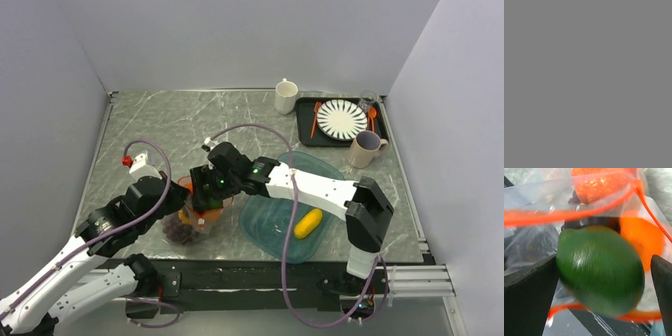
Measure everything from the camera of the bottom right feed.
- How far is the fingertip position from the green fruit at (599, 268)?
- My estimate: 3.5 cm.
